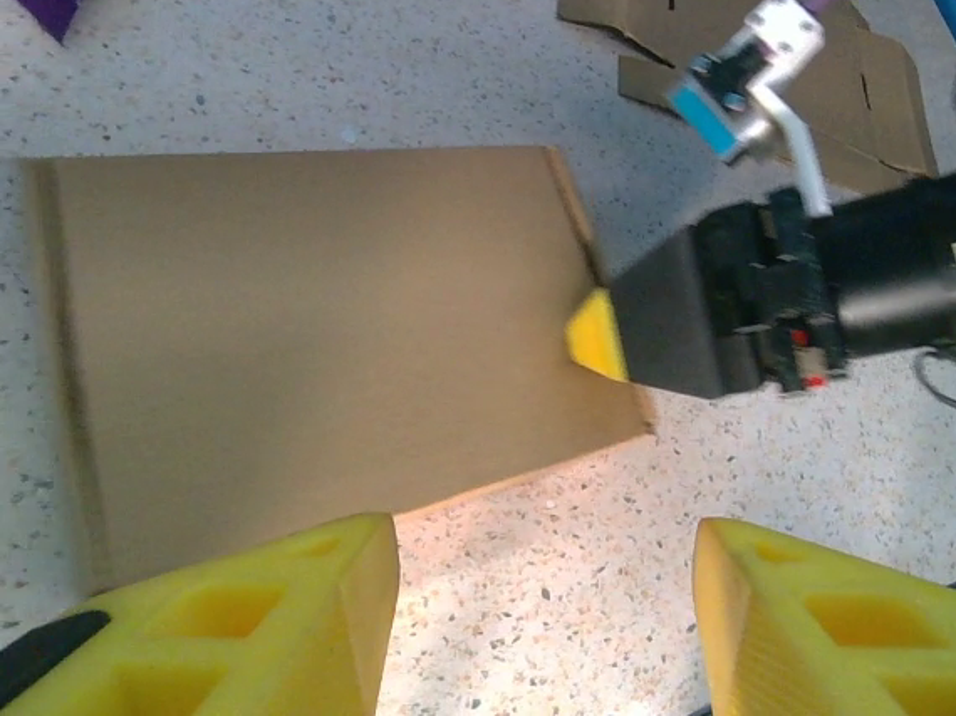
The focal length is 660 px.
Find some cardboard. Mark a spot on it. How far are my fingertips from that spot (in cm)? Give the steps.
Where the fingertips would meet: pixel (545, 552), depth: about 9.3 cm
Cardboard: pixel (307, 339), depth: about 23.6 cm
Forward = object depth - fingertip depth = 23.6 - 9.3 = 14.3 cm
Right of the fingertips: about -8.4 cm
Down from the fingertips: about -2.4 cm
Straight-line distance = sqrt(forward^2 + right^2 + down^2) = sqrt(14.3^2 + (-8.4)^2 + (-2.4)^2) = 16.8 cm
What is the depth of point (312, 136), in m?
0.299
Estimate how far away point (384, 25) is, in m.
0.342
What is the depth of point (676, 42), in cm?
43.4
